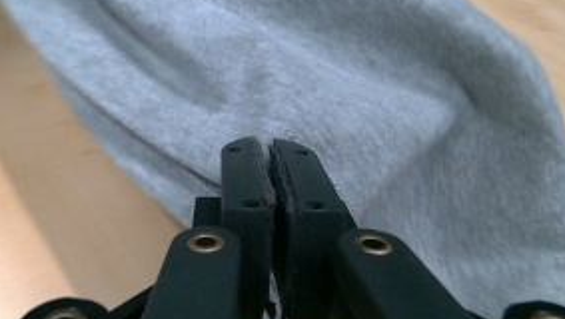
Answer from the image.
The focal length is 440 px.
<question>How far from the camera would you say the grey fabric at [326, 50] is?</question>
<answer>The depth is 5.5 inches.</answer>
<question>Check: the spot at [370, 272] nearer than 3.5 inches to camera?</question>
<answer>Yes</answer>
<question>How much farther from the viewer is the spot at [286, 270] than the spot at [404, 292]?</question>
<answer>The spot at [286, 270] sits 0.8 inches further back.</answer>
